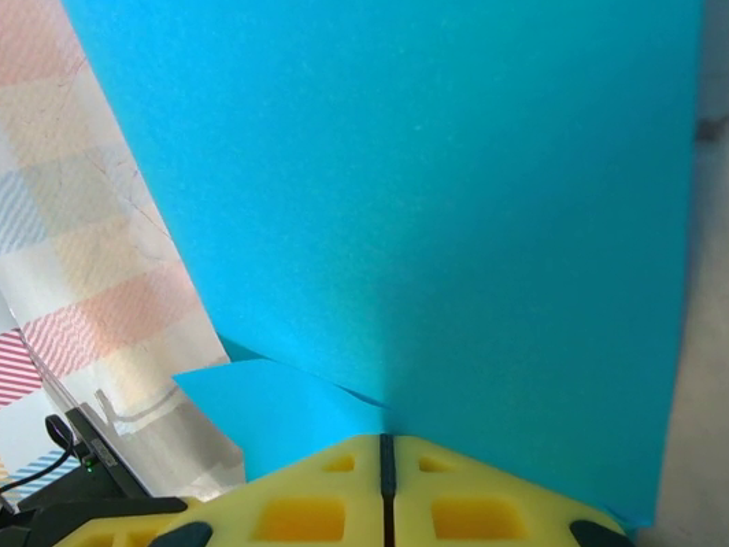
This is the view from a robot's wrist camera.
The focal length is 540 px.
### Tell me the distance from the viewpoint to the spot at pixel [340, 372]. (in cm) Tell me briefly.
The z-distance from the camera to the spot at pixel [340, 372] is 9.4cm.

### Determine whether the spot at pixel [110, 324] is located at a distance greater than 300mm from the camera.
No

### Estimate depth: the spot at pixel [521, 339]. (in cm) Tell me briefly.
Seen from the camera, the spot at pixel [521, 339] lies at a depth of 6.1cm.

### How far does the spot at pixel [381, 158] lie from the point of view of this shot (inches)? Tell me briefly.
From the lens, the spot at pixel [381, 158] is about 2.5in away.

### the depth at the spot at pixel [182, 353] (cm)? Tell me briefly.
The range from the camera to the spot at pixel [182, 353] is 17.0cm.

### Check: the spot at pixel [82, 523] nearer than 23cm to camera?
Yes

